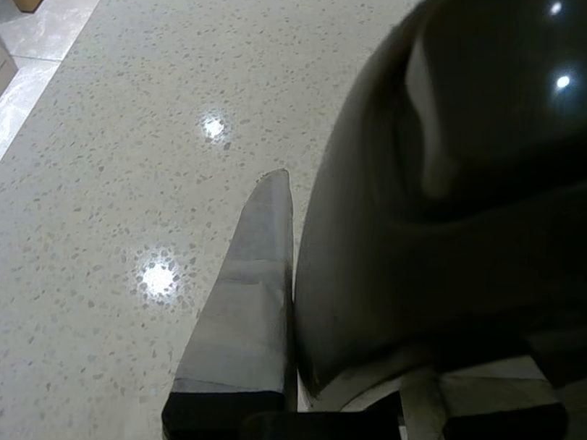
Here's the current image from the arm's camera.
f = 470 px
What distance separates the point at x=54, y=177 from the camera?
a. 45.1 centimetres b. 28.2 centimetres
b.
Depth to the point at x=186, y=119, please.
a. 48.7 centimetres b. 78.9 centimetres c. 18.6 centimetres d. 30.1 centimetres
d.
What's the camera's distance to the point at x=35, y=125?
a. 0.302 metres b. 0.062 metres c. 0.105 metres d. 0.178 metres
a.
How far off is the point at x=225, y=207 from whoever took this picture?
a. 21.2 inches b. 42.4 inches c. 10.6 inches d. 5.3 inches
c.
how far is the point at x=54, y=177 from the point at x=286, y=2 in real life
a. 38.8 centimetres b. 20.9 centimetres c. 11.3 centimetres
b.
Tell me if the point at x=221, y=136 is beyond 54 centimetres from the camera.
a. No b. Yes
a.
